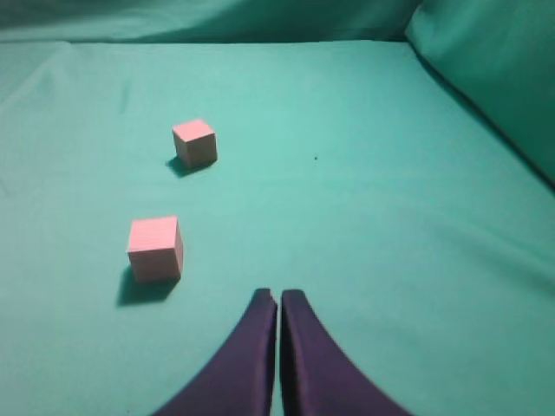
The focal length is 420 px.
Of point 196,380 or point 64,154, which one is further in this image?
point 64,154

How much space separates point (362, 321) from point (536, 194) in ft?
0.66

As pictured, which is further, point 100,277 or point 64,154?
point 64,154

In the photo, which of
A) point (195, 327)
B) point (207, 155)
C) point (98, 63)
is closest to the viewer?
point (195, 327)

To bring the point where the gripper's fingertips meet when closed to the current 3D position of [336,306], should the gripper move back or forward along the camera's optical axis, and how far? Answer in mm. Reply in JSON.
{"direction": "forward", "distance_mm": 148}

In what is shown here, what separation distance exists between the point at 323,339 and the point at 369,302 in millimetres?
196

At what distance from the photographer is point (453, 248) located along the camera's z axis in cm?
30.7

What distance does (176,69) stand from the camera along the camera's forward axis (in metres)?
0.58

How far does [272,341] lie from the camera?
8.6cm

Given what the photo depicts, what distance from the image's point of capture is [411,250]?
0.31 meters

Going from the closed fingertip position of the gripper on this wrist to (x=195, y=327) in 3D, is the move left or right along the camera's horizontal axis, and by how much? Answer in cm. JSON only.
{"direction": "left", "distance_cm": 5.0}

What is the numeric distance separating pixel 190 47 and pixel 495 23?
41.9 centimetres

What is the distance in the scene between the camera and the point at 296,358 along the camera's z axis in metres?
0.08

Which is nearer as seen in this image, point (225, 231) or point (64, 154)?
point (225, 231)

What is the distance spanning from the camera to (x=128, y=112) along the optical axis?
48.8cm

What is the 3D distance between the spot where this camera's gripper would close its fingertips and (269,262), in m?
0.18

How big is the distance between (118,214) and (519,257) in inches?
11.94

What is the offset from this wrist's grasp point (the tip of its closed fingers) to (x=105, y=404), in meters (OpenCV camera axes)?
(-0.090, 0.086, 0.104)

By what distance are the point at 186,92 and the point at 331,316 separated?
0.36 m

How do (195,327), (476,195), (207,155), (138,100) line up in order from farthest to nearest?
(138,100), (207,155), (476,195), (195,327)

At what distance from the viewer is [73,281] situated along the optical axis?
0.29 meters

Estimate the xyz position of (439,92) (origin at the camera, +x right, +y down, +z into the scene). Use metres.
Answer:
(0.190, -0.119, 0.510)

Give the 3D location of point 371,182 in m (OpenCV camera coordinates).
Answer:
(0.081, -0.009, 0.372)

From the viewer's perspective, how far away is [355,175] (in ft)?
1.25

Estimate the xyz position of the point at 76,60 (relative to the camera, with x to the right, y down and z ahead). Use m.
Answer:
(-0.295, -0.193, 0.625)

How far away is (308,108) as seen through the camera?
483 millimetres

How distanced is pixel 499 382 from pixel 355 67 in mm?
439
